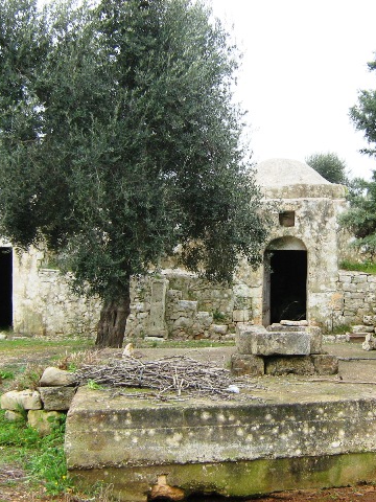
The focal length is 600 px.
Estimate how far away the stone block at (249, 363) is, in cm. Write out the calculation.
Edges: (229, 364), (264, 365)
Actual span ≈ 39.3 cm
Span in the image = √((264 - 229)² + (365 - 364)²) = 35 px
Depth = focal length · actual span / span in the image = 600 · 39.3 / 35 = 673.7 cm
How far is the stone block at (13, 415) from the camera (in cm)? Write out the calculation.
Edges: (3, 414), (25, 417)
Actual span ≈ 25.8 cm
Span in the image = √((25 - 3)² + (417 - 414)²) = 22 px
Depth = focal length · actual span / span in the image = 600 · 25.8 / 22 = 703.6 cm
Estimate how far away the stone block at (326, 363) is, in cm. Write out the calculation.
Edges: (313, 364), (338, 364)
Actual span ≈ 29.8 cm
Span in the image = 338 - 313 = 25 px
Depth = focal length · actual span / span in the image = 600 · 29.8 / 25 = 715.2 cm
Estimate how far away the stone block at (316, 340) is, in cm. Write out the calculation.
Edges: (314, 326), (318, 354)
Actual span ≈ 32.8 cm
Span in the image = √((318 - 314)² + (354 - 326)²) = 28 px
Depth = focal length · actual span / span in the image = 600 · 32.8 / 28 = 702.9 cm
